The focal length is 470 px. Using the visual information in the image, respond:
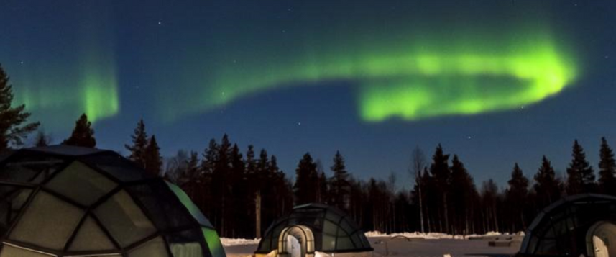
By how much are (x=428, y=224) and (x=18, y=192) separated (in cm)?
7383

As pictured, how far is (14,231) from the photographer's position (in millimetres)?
6202

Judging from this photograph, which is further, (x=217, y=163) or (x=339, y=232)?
(x=217, y=163)

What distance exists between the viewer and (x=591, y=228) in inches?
807

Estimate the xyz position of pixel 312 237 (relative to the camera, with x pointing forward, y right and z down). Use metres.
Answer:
(25.32, 0.21, 5.93)

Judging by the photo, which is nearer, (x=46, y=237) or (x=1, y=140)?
(x=46, y=237)

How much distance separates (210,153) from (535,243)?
6266 cm

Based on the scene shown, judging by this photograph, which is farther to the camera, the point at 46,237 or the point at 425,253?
the point at 425,253

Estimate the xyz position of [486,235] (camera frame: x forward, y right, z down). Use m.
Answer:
(58.97, 21.90, 13.27)

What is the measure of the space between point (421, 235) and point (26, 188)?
55.9 m

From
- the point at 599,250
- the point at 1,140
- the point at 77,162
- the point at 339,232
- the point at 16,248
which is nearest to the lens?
the point at 16,248

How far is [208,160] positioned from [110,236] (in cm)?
7297

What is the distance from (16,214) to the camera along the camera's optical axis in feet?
21.1

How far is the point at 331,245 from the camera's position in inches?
1025

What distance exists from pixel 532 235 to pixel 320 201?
185ft

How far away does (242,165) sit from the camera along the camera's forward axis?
243ft

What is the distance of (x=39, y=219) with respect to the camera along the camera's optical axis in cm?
644

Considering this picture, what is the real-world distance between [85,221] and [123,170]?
147 cm

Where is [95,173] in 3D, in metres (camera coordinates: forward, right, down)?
(7.43, -3.46, 0.73)

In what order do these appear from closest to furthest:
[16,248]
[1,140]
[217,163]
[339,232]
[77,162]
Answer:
1. [16,248]
2. [77,162]
3. [339,232]
4. [1,140]
5. [217,163]

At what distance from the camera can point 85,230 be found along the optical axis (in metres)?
6.49

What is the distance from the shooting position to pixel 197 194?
7387 cm

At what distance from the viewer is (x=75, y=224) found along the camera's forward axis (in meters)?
6.49
